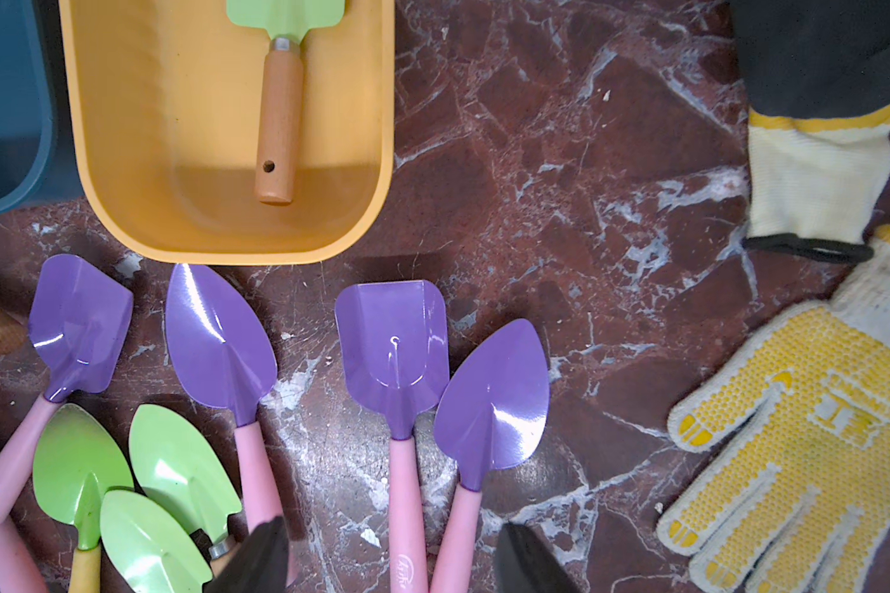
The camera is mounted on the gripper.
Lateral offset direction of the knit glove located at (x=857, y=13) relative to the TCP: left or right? right
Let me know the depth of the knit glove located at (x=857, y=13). 21.6 cm
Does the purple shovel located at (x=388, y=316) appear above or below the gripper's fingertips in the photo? above
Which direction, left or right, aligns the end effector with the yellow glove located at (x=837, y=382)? right
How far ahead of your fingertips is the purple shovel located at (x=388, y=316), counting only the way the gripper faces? 17.4 cm
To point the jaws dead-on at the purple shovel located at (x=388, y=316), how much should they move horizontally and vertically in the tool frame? 0.3 cm to the left / 4.3 cm down
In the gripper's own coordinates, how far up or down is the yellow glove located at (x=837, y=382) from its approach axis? 7.0 cm down
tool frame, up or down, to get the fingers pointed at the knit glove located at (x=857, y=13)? up
